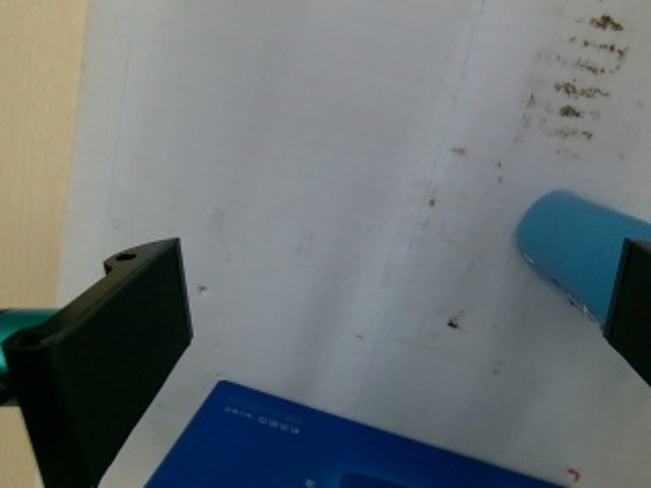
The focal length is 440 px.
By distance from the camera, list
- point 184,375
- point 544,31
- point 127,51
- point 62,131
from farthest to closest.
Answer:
point 184,375 > point 62,131 > point 127,51 > point 544,31

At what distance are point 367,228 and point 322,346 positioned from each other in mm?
82

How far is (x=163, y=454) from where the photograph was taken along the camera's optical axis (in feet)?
1.050

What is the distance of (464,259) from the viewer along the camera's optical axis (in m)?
0.253

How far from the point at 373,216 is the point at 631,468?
0.782 feet

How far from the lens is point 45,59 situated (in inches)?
10.36

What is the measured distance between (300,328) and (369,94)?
0.146 metres

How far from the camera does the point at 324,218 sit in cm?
25.9

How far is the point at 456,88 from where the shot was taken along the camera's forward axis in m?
0.230

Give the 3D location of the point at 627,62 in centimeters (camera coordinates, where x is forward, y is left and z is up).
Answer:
(21.4, -15.5, 9.4)

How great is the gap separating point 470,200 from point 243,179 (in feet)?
0.430

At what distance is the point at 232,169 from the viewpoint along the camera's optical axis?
259 mm

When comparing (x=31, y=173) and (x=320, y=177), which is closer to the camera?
(x=320, y=177)

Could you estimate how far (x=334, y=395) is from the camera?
0.289 metres

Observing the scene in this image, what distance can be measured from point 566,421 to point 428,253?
0.145m

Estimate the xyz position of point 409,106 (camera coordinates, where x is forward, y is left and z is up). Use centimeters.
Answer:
(23.6, -4.6, 7.4)

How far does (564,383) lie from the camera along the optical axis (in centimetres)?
26.4

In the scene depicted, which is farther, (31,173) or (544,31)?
(31,173)

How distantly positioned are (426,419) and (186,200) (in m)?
0.205

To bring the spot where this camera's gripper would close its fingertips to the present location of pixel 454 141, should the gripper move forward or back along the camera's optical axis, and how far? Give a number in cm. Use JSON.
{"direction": "forward", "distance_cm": 12.5}

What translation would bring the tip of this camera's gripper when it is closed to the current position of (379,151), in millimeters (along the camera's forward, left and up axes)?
(132, -12, 59)

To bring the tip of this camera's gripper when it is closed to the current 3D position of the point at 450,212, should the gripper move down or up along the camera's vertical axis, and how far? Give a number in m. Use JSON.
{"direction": "up", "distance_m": 0.025}

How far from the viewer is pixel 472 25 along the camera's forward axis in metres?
0.221

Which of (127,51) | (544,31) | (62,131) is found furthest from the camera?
(62,131)

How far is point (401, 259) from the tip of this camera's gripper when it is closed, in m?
0.149

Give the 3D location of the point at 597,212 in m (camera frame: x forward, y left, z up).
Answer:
(0.184, -0.119, 0.014)

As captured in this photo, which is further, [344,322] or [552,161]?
[344,322]
